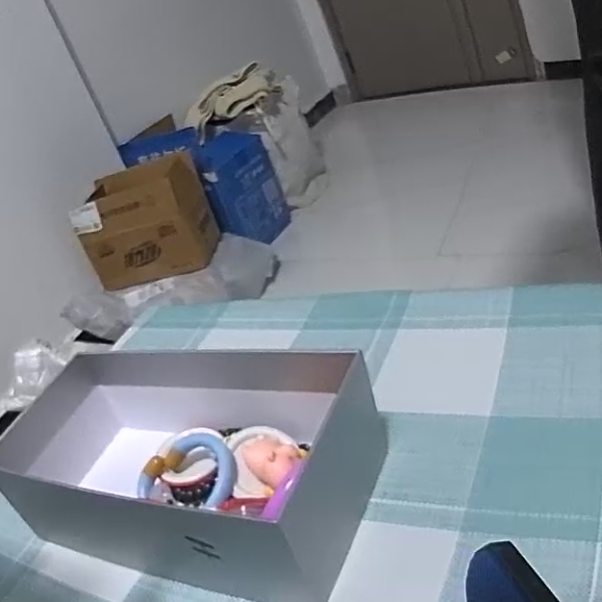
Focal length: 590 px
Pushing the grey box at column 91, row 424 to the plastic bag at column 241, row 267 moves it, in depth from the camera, farther
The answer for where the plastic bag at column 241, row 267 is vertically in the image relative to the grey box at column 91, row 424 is up.
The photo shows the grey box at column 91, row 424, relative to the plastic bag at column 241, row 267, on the left.
